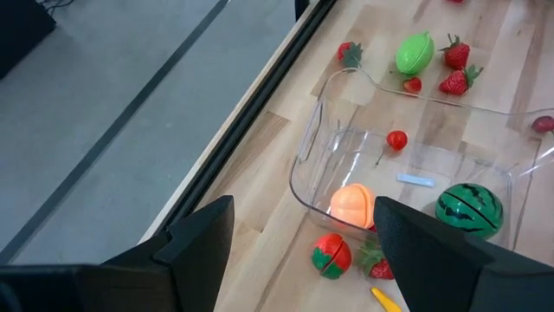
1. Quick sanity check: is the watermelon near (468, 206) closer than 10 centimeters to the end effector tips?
No
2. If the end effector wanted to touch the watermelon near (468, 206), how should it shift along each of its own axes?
Right: 18.2 centimeters, down: 8.6 centimeters, forward: 15.3 centimeters
